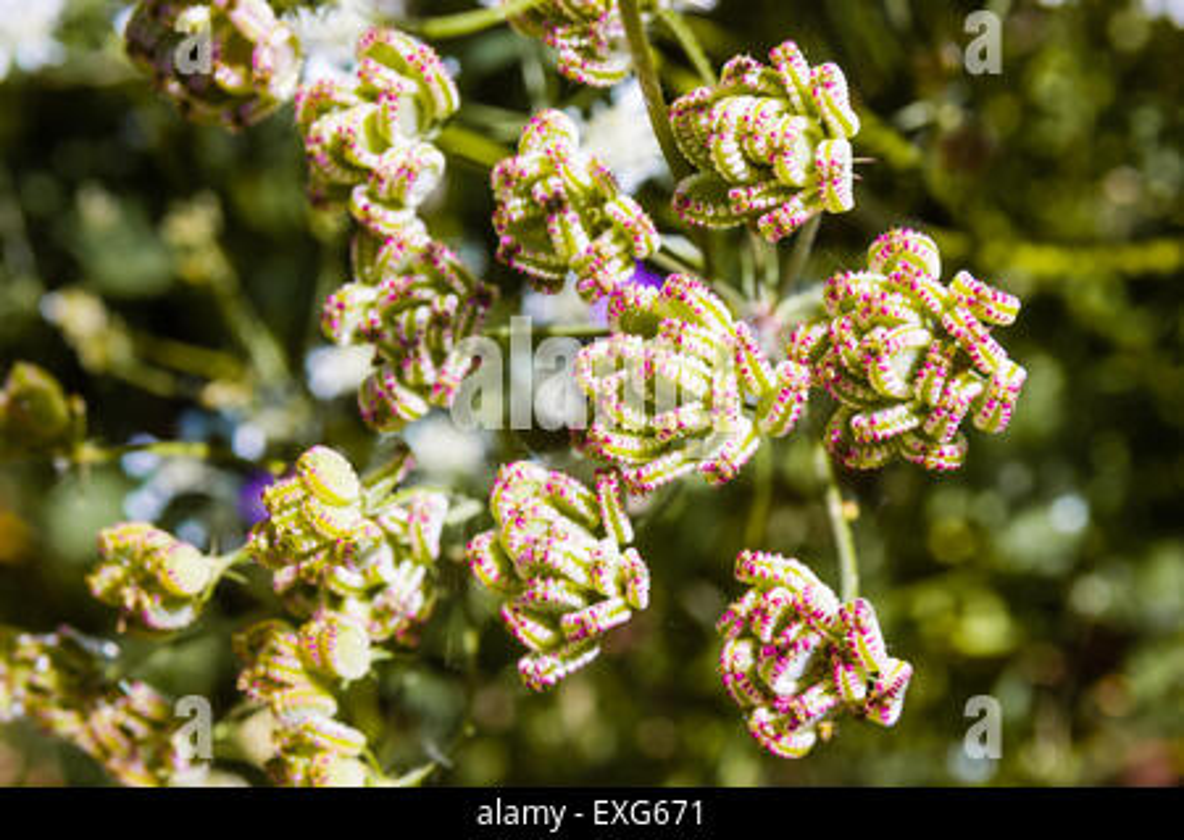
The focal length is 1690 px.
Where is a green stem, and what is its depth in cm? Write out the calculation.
Pixel: (840, 527)
Edges: (822, 446), (856, 596)
Span in the image = sqrt((856 - 822)^2 + (596 - 446)^2) = 154 px
Real span ≈ 1.1 cm
Distance = focal length * real span / span in the image = 1690 * 1.1 / 154 = 12.1 cm
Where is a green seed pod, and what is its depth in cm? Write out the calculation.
Pixel: (559, 567)
Edges: (545, 470), (572, 672)
Span in the image = sqrt((572 - 545)^2 + (672 - 470)^2) = 204 px
Real span ≈ 1.4 cm
Distance = focal length * real span / span in the image = 1690 * 1.4 / 204 = 11.6 cm
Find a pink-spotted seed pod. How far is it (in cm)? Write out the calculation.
Pixel: (909, 356)
Edges: (895, 230), (924, 467)
Span in the image = sqrt((924 - 895)^2 + (467 - 230)^2) = 239 px
Real span ≈ 1.5 cm
Distance = focal length * real span / span in the image = 1690 * 1.5 / 239 = 10.6 cm
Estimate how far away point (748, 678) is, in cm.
11.2
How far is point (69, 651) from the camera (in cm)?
13.8
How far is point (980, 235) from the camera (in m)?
0.157
